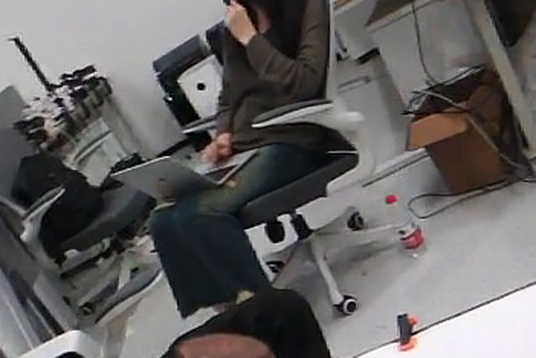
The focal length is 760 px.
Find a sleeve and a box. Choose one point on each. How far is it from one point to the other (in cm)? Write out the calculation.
Sleeve: at (300, 75), depth ≈ 239.4 cm
Box: at (460, 141), depth ≈ 262.1 cm
Offset in the image plane ≈ 60.2 cm
Depth offset = 262.1 - 239.4 = 22.7 cm
Total distance = sqrt(offset in the image plane^2 + depth offset^2) = sqrt(60.2^2 + 22.7^2) = 64.3 cm
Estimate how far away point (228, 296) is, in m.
2.310
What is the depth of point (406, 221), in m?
2.756
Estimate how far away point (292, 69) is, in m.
2.389
